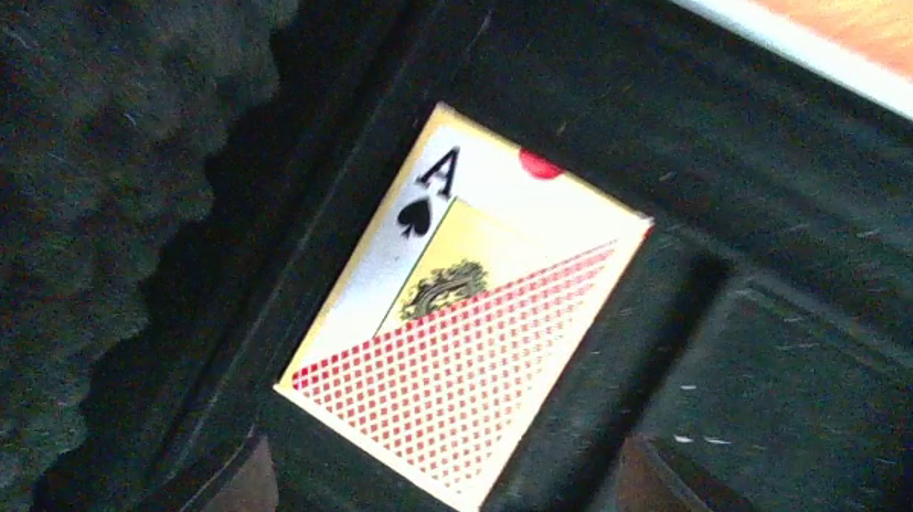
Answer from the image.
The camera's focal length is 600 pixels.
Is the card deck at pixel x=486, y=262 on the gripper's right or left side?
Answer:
right
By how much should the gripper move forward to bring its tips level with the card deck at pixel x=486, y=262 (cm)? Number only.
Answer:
7.0
